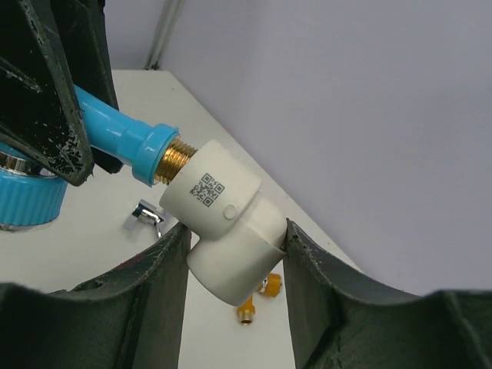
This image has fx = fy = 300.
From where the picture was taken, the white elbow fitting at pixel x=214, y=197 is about 11.8 centimetres away.
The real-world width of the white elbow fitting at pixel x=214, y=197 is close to 5.6 centimetres.
